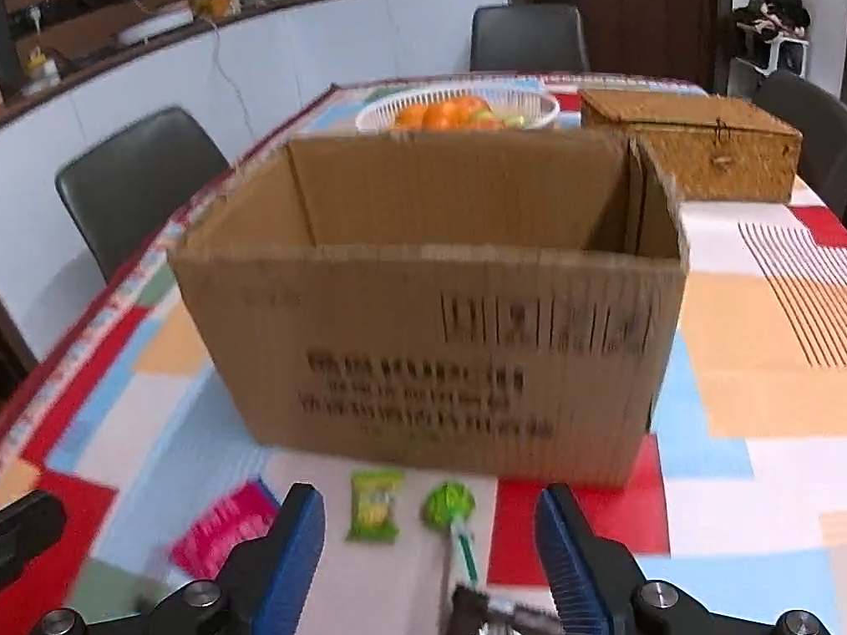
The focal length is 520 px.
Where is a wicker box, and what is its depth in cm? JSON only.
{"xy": [706, 141], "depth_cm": 46.5}
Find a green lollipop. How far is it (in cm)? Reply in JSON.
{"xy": [451, 509], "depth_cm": 25.3}
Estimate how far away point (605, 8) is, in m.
1.86
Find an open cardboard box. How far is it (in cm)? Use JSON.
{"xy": [438, 317], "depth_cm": 20.5}
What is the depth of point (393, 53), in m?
1.78
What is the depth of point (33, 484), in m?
0.31
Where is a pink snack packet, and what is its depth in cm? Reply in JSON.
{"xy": [220, 530], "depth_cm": 24.8}
